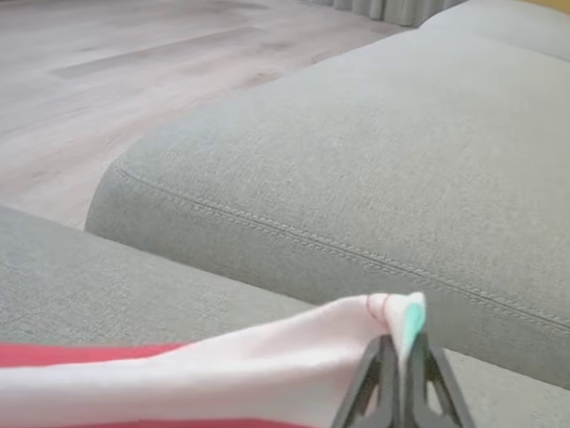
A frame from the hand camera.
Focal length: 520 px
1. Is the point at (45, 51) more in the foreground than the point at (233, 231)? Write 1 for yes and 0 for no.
0
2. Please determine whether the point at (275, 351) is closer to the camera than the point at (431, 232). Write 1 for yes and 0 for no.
1
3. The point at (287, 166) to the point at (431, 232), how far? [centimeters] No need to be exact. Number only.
15
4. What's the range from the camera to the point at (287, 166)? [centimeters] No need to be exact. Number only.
50
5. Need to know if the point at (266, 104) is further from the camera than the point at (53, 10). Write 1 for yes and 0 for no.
0
